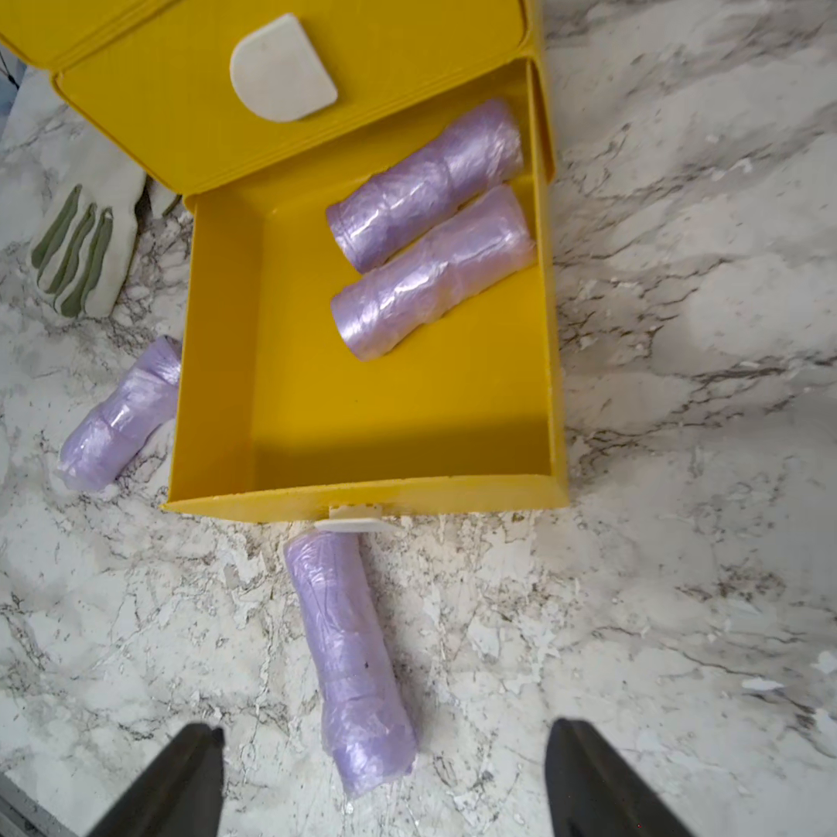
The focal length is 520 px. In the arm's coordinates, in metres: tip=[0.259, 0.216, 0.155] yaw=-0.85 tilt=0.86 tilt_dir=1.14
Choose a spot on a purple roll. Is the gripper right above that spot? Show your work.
Purple roll: pixel (416, 195)
Spot straight below the gripper: (523, 686)
Error right in the image ≈ -0.027 m
Error up in the image ≈ 0.214 m
Image right, in the arm's axes = (cos(yaw), sin(yaw)) = (cos(-0.85), sin(-0.85)) = (0.660, -0.751)
Image up, in the arm's axes = (-sin(yaw), cos(yaw)) = (0.751, 0.660)
Move = error right · image right + error up · image up = -0.027 · (0.660, -0.751) + 0.214 · (0.751, 0.660) = (0.143, 0.162) m
New position = tip + move = (0.259, 0.216) + (0.143, 0.162) = (0.402, 0.378) m
Length of the move = √(0.143² + 0.162²) = 0.216 m
Lined up (within 0.02 m)? 0.216 ≥ 0.02, so no
